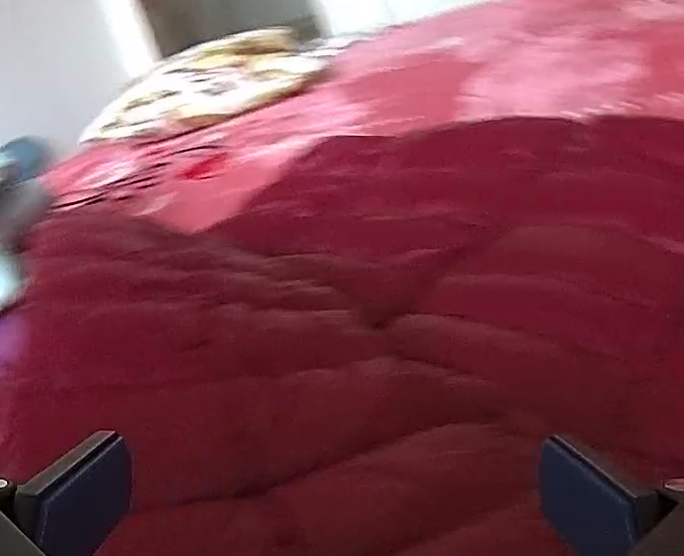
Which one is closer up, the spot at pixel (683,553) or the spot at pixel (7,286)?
The spot at pixel (683,553)
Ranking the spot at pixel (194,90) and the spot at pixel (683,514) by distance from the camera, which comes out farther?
The spot at pixel (194,90)
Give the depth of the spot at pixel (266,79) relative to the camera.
112.6 cm
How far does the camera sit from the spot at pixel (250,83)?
112.8 cm
